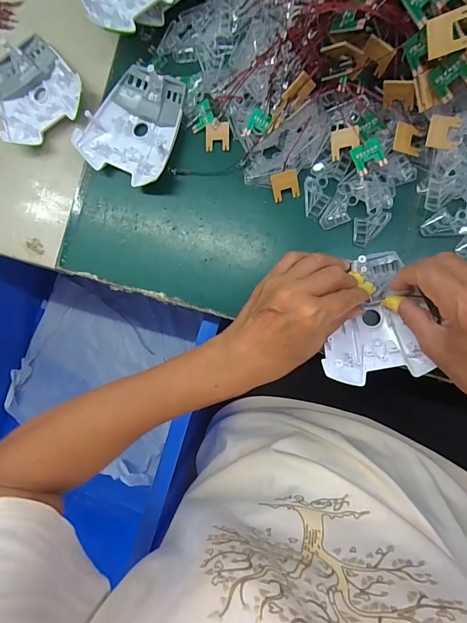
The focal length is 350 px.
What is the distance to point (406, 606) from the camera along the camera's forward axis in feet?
0.719

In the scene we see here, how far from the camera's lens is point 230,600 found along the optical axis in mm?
206

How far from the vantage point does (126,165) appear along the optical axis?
359mm

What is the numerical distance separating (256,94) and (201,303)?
0.204m

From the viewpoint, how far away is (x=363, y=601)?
22.9 centimetres

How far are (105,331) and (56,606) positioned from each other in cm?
59.7

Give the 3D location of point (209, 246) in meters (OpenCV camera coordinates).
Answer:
(-0.025, -0.066, 0.355)

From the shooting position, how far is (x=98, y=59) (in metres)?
0.381

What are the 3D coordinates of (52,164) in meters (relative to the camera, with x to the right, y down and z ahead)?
(-0.200, -0.163, 0.389)

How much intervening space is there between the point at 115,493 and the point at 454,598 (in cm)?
64.8

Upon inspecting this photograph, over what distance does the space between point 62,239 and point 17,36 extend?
24.0 centimetres

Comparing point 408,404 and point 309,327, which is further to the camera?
point 408,404

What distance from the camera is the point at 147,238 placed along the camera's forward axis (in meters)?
0.367

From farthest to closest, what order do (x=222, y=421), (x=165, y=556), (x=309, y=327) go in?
1. (x=222, y=421)
2. (x=165, y=556)
3. (x=309, y=327)

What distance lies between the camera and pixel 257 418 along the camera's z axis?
17.36 inches

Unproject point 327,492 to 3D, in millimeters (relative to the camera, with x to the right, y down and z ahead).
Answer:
(88, 171, 332)

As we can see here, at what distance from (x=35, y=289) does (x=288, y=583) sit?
0.760 metres

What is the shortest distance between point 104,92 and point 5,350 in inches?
23.72

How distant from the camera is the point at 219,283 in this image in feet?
1.155

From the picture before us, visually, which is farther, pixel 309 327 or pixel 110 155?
pixel 110 155

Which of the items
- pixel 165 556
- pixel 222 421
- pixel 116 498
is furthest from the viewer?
pixel 116 498

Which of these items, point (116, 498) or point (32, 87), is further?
point (116, 498)

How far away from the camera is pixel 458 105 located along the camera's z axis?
30.0cm
